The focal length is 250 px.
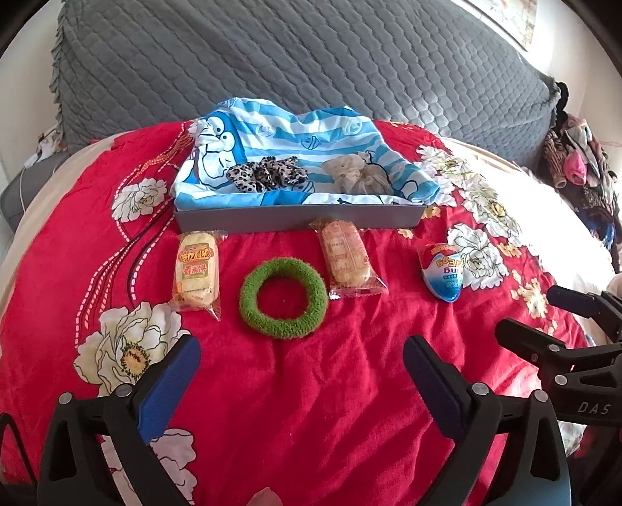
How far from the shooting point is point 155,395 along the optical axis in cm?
6.1

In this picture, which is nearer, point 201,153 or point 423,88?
point 201,153

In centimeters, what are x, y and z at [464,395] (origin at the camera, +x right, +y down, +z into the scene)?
(5.2, 4.6, 6.0)

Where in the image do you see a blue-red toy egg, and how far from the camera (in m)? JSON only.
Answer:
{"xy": [442, 271], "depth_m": 0.223}

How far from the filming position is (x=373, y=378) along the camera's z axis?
17.9 centimetres

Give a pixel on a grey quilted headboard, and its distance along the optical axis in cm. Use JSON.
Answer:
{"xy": [268, 60], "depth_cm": 48.6}

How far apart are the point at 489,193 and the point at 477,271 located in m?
0.231

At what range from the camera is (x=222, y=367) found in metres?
0.175

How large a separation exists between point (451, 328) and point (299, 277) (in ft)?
0.528

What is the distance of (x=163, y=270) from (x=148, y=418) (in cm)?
20.5

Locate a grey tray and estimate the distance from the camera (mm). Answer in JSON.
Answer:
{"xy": [296, 219], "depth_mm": 272}

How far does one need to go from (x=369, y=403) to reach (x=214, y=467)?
0.425 feet

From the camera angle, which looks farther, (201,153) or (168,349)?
(201,153)

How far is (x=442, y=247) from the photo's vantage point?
23.5cm

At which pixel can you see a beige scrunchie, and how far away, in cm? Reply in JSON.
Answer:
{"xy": [354, 174], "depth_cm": 30.7}

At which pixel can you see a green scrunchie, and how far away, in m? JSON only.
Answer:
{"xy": [283, 298], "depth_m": 0.223}

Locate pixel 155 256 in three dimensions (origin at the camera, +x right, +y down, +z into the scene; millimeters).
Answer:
(-171, 2, 234)

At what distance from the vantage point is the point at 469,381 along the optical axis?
0.550ft

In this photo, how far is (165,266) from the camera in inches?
9.04

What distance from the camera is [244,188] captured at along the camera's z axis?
0.283 metres

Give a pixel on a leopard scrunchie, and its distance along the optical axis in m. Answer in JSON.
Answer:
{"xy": [266, 174], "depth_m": 0.293}

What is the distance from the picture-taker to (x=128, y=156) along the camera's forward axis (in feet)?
1.119

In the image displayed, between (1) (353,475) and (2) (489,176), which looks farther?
(2) (489,176)
